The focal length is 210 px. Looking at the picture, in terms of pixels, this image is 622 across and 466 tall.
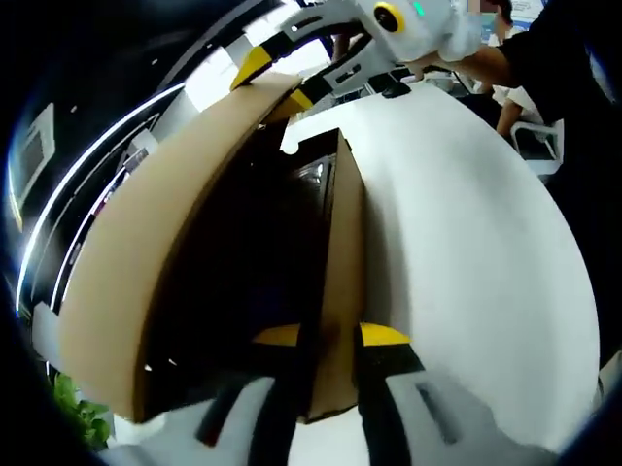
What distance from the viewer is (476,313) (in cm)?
13.2

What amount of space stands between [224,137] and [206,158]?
1.9cm

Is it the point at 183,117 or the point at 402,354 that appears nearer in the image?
the point at 402,354

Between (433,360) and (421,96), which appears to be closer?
(433,360)

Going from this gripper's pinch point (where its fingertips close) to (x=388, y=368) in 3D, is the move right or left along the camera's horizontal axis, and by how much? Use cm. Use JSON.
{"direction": "right", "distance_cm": 2.8}

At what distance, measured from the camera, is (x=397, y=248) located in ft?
0.692

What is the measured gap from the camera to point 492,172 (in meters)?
0.206

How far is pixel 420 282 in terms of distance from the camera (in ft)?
0.578

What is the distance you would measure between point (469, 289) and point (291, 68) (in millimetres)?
4569

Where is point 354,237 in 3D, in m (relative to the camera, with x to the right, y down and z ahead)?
(0.027, 0.002, 0.193)

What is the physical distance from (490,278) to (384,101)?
601 millimetres

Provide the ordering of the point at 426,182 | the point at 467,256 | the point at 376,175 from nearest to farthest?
1. the point at 467,256
2. the point at 426,182
3. the point at 376,175

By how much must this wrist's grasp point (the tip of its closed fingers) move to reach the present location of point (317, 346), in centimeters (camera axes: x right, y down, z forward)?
(-0.2, 0.7, -3.0)

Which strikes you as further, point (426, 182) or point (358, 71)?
point (426, 182)

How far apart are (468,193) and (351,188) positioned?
0.153 metres

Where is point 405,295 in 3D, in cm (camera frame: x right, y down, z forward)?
(7.5, 5.7, 17.5)

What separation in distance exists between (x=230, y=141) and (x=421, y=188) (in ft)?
0.788

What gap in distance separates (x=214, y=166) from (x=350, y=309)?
130 millimetres

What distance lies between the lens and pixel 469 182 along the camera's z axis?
0.709 feet

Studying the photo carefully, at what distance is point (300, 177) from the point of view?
0.888ft

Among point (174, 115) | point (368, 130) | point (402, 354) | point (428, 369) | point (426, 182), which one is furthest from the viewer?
point (174, 115)

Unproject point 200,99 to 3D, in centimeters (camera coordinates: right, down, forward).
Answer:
(-289.3, -314.3, 329.3)

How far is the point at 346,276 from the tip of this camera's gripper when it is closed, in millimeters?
39

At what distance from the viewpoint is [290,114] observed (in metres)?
0.156

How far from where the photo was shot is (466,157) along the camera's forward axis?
0.795 ft

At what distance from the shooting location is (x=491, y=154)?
22.3 cm

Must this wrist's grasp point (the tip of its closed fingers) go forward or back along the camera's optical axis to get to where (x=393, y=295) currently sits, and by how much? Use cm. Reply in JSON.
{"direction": "forward", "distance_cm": 5.7}
